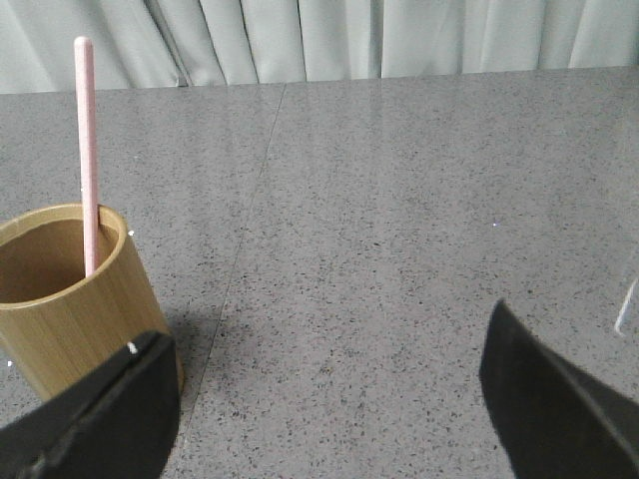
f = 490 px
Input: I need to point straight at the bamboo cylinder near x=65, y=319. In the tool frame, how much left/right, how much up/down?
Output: 4.8 in to the left; 2.0 in down.
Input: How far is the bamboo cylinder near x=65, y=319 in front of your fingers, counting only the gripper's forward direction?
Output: Roughly 4.1 in.
